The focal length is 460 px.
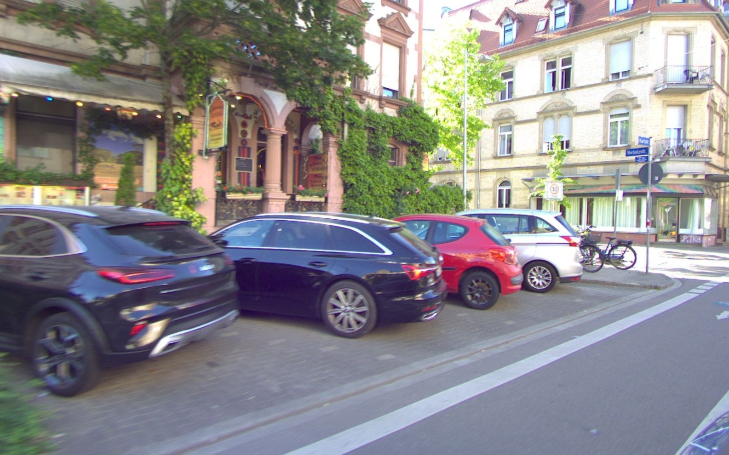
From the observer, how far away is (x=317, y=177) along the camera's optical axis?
13852 mm

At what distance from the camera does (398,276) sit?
5.50 meters

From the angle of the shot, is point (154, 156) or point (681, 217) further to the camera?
point (681, 217)

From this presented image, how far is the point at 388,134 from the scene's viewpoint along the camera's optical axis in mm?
17152

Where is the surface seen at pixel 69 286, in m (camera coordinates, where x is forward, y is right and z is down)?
(3.55, -2.38, 0.46)

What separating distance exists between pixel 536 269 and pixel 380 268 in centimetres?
516

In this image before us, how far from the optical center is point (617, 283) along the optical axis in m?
10.7

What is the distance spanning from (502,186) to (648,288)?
75.4 ft

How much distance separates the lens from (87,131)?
1016cm

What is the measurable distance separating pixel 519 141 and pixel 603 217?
705cm

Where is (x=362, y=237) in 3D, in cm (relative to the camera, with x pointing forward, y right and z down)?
(596, -4, 13)

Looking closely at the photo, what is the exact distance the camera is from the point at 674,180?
25767 mm

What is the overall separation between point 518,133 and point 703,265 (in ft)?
58.8

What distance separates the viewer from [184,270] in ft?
12.9

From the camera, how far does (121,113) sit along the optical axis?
10.2 meters

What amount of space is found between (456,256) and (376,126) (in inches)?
379

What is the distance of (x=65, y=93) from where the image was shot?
8244 millimetres

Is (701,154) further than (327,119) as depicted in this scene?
Yes

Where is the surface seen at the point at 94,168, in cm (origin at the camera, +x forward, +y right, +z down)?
(1036, -636, -133)

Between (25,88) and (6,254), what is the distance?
18.5 feet

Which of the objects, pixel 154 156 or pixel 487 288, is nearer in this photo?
pixel 487 288

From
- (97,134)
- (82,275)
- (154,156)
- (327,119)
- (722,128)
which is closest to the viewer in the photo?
(82,275)

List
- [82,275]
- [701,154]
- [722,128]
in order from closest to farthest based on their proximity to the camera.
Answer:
[82,275] → [701,154] → [722,128]
